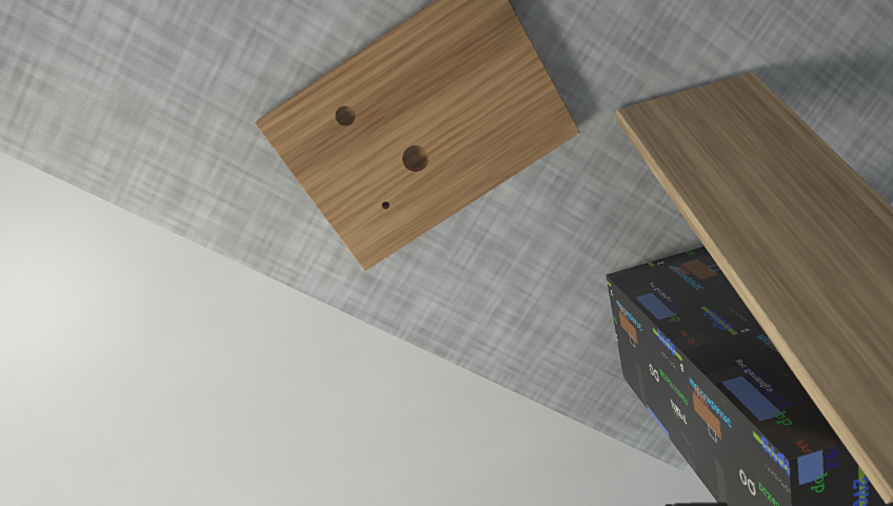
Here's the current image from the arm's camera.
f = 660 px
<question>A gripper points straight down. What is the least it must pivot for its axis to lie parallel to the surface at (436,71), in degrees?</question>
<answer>90°</answer>
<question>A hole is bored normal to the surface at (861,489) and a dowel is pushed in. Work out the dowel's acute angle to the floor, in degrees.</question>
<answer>90°</answer>
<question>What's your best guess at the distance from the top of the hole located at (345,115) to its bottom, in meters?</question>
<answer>0.007 meters</answer>
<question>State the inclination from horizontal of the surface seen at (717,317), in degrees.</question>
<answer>90°</answer>
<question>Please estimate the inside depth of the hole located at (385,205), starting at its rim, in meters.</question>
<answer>0.006 meters</answer>
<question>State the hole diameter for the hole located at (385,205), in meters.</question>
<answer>0.004 meters</answer>
